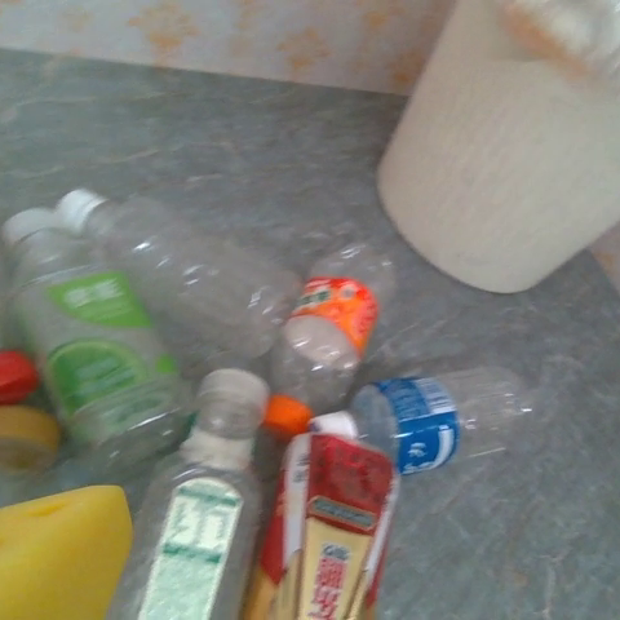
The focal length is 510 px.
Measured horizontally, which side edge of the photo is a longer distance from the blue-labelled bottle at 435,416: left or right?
left

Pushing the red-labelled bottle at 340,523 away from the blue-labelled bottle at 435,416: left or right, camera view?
left

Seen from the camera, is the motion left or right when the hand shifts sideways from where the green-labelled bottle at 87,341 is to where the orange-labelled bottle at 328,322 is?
right

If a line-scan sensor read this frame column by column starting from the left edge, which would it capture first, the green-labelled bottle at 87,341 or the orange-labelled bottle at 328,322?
the green-labelled bottle

